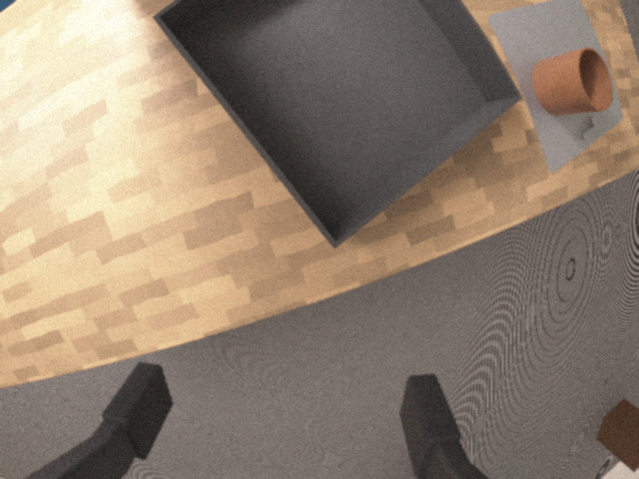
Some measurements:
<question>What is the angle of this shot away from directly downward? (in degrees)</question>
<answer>15 deg.</answer>
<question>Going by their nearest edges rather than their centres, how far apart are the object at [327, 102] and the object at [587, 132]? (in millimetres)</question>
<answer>202 millimetres.</answer>
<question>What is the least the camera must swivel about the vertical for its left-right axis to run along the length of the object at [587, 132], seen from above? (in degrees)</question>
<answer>34 deg.</answer>
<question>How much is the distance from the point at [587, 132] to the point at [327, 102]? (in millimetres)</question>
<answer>433 millimetres.</answer>
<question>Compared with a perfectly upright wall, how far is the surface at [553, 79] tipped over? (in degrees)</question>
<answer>0 deg.</answer>
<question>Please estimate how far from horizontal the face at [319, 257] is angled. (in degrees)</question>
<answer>0 deg.</answer>
